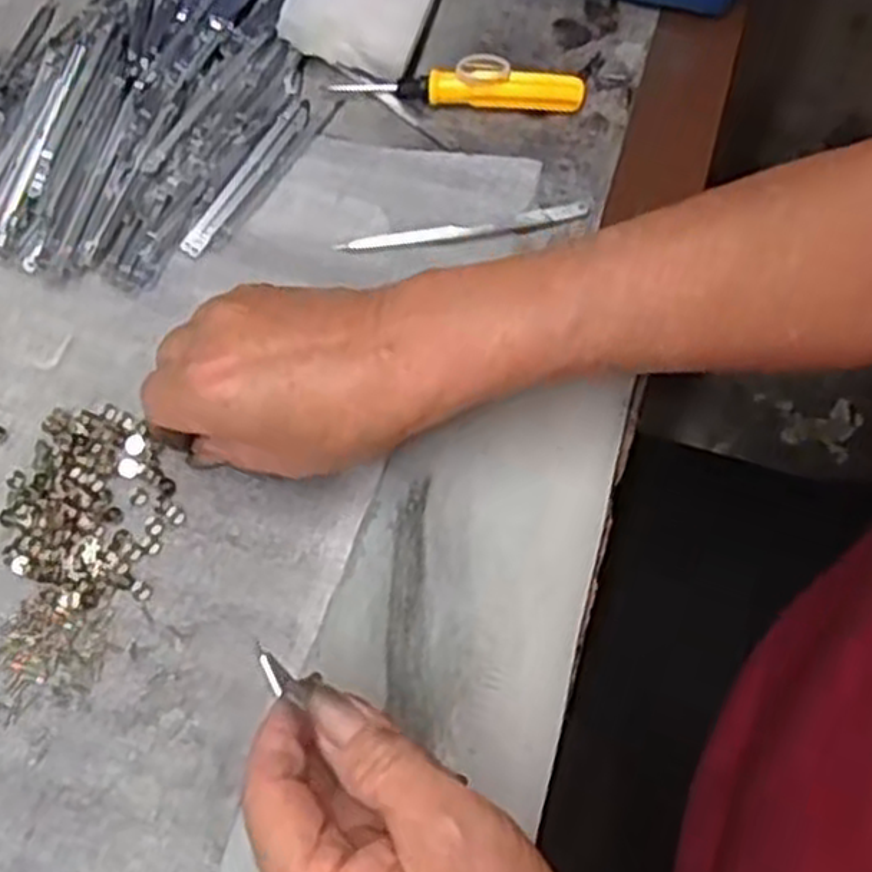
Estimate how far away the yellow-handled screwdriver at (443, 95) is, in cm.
46.9
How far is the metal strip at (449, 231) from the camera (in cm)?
44.0
